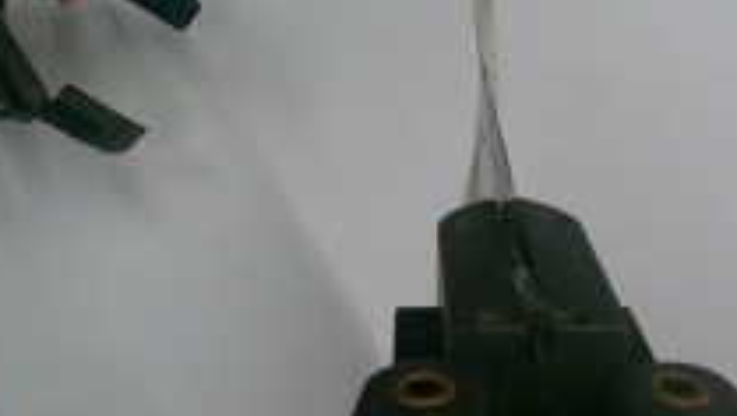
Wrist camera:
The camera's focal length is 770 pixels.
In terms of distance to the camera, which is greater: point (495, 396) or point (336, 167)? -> point (336, 167)
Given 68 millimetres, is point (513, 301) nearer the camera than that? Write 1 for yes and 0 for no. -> 0
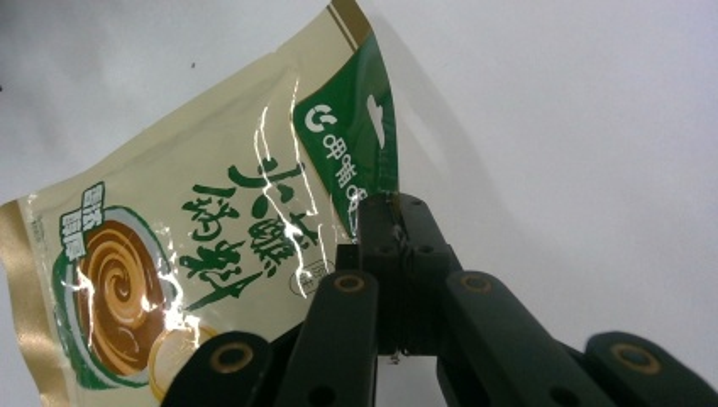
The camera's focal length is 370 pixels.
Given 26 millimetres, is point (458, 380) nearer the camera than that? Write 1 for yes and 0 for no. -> 0
